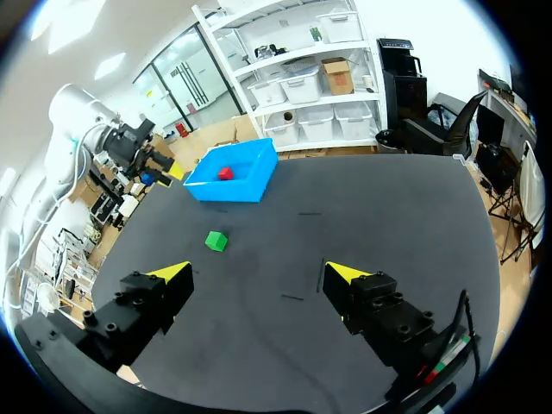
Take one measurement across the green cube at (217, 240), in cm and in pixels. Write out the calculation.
Physical size ≈ 4.7 cm
Edges: (205, 237), (227, 244)
Size in the image = √((227 − 205)² + (244 − 237)²) = 23 px
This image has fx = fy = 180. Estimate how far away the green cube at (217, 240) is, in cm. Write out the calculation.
Distance = focal length × physical size ÷ size in the image = 180 × 4.7 ÷ 23 = 36.8 cm
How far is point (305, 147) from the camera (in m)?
1.556
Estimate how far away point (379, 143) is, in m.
1.078
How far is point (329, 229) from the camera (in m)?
0.302
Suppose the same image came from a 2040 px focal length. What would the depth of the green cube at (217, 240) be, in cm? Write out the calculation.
Distance = focal length × physical size ÷ size in the image = 2040 × 4.7 ÷ 23 = 416.9 cm
